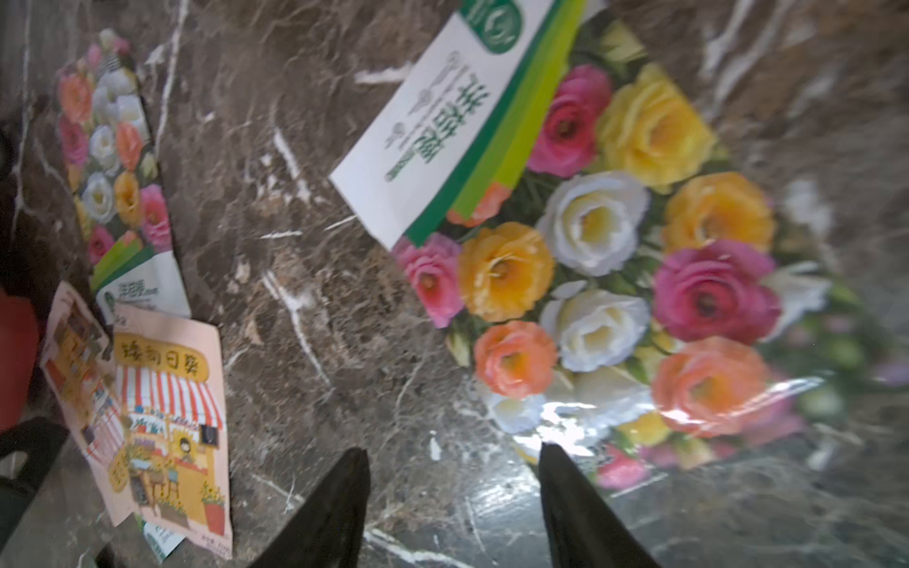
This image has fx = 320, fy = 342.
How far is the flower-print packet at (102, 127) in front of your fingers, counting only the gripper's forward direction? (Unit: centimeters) Estimated 17.4 cm.
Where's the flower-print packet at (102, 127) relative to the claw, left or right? My answer: left.
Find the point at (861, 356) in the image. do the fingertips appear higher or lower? In the image, the fingertips appear lower than the point at (861, 356).
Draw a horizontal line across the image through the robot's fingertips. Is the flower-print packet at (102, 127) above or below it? The flower-print packet at (102, 127) appears above the robot's fingertips in the image.
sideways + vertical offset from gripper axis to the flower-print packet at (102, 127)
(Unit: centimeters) You'd move 24.1 cm to the left and 7.9 cm up.
